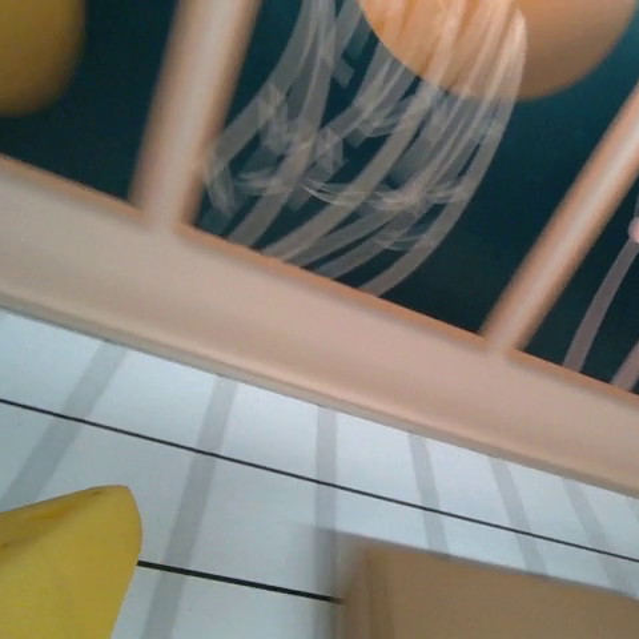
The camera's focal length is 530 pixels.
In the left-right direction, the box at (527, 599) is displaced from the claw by 9 cm to the right.
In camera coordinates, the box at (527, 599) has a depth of 37 cm.
